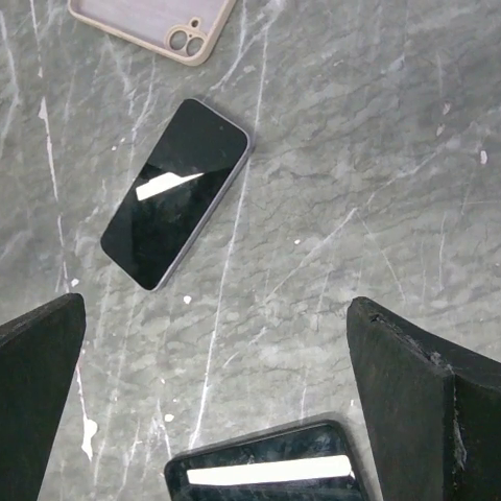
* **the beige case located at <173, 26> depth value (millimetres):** 365
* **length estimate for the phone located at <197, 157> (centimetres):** 14.4
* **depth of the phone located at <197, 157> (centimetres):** 34.7
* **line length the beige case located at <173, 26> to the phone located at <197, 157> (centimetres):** 11.3
